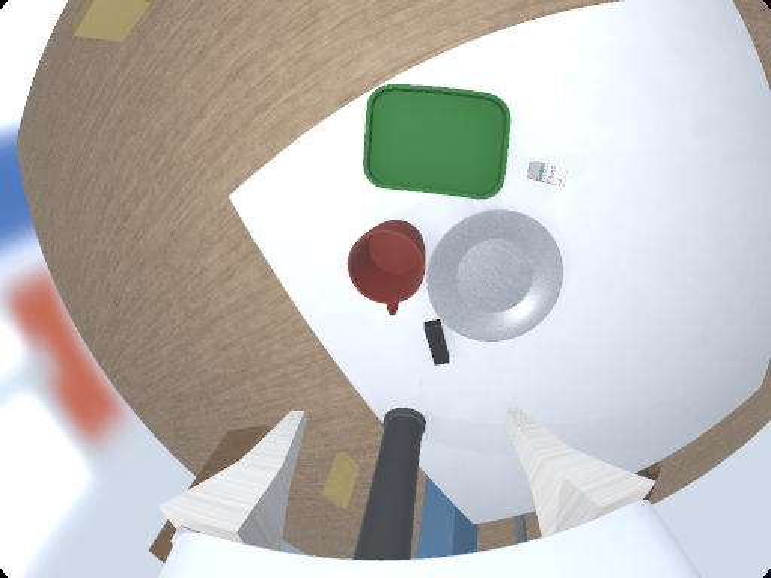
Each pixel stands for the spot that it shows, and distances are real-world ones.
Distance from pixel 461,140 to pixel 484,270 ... 19.1 cm
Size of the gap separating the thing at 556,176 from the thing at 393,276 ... 17.2 cm
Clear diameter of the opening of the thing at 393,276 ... 8.8 cm
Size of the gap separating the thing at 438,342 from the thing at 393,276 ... 6.3 cm
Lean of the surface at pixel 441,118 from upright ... 90 deg
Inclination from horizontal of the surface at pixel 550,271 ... 20 deg
